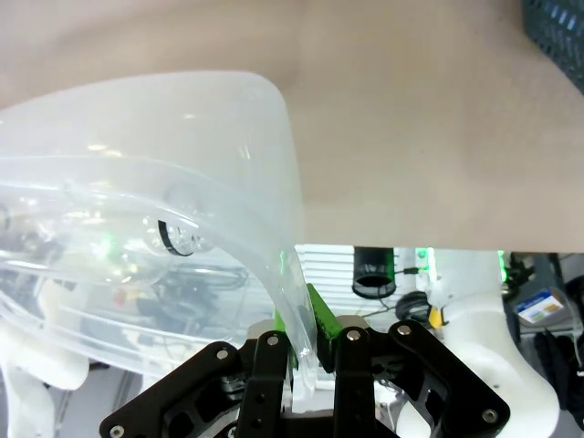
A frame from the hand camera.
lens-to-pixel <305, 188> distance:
35.7 cm
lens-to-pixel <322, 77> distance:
26.0 cm
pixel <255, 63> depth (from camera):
25.8 cm
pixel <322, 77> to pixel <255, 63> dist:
5.9 cm
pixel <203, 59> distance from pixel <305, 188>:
17.1 cm
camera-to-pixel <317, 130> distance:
30.0 cm
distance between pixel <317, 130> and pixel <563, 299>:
166.2 cm
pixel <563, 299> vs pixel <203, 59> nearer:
pixel <203, 59>
